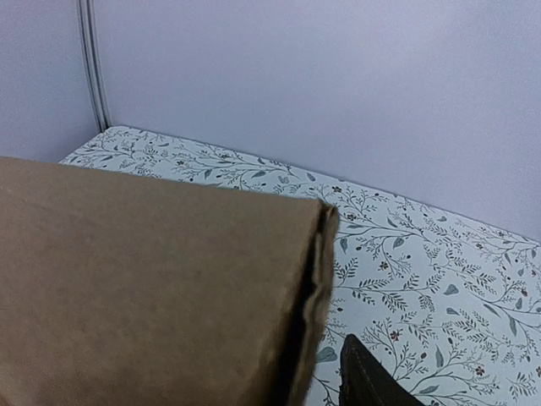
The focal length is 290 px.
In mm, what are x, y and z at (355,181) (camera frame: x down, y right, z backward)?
(-39, 165, -552)

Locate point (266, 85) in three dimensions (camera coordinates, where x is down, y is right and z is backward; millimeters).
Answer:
(-212, -9, -497)

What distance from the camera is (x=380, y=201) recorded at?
1.681 ft

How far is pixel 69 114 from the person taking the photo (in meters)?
0.586

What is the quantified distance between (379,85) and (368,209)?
21.6cm

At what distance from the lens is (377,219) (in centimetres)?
47.5

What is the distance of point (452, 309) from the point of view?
339 millimetres

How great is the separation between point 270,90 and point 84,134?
528 millimetres

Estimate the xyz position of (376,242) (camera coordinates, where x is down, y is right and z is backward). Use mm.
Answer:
(65, 166, -433)

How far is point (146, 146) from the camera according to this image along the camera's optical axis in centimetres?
61.0

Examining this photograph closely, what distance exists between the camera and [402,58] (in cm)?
38.4

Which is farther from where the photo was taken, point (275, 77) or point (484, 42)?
point (275, 77)

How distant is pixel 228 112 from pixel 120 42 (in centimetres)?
32.5

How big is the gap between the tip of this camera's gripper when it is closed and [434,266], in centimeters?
40.3

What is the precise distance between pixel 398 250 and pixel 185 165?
1.396ft

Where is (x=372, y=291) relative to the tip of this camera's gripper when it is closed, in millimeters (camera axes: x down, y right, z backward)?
(70, 135, -270)

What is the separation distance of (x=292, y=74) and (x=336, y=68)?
0.253 feet

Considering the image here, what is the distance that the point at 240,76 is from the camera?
505 mm

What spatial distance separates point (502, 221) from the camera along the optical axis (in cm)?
46.5

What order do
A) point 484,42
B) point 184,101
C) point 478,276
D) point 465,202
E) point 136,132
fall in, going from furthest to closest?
point 136,132
point 184,101
point 465,202
point 478,276
point 484,42

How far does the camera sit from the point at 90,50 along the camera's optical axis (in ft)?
1.808

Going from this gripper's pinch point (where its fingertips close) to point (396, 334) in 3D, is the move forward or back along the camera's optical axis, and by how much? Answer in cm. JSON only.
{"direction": "forward", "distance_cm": 22.1}

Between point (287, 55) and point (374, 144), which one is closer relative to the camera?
point (287, 55)

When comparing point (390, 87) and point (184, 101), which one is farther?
point (184, 101)

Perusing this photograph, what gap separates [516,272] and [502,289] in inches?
2.75

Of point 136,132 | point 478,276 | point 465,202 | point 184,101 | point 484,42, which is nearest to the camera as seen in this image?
point 484,42

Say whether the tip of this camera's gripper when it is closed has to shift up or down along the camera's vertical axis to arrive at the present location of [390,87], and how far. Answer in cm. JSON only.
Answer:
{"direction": "up", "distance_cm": 23.9}
